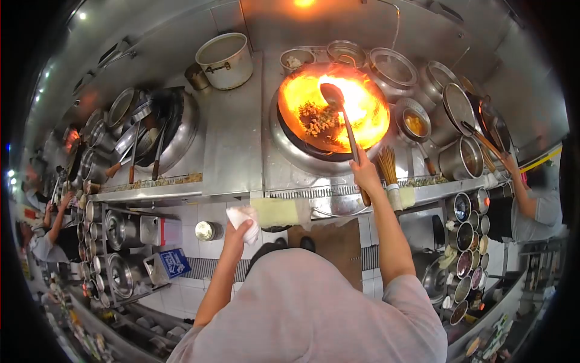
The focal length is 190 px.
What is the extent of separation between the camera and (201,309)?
0.351 m

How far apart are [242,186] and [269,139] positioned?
0.852ft

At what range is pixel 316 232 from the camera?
1.504 meters

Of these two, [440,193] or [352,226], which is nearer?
[440,193]

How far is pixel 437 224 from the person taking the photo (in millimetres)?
1410

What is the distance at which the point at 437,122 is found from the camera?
76.2cm

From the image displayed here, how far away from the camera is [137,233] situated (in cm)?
116.9

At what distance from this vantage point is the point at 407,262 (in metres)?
0.361

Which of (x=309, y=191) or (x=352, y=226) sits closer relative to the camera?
(x=309, y=191)

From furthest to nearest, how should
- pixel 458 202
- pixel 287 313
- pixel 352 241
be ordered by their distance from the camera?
pixel 352 241 > pixel 458 202 > pixel 287 313

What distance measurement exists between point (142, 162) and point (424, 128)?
1.502 meters

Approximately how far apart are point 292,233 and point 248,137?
99.0 centimetres

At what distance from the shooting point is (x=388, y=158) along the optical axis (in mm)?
738

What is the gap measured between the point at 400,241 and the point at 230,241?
419 millimetres

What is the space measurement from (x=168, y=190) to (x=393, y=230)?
95.7 centimetres

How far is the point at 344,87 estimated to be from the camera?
0.694m

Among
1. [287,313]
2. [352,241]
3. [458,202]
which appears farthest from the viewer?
[352,241]

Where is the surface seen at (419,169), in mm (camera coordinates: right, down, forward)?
(661, -62, 804)

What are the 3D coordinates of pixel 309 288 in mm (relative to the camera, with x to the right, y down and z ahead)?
(30, 188, 288)

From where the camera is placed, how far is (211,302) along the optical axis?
1.180ft

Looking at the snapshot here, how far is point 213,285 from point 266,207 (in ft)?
1.235

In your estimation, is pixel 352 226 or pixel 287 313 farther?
pixel 352 226

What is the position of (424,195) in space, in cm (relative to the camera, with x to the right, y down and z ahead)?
(62.7, 6.4, 72.1)
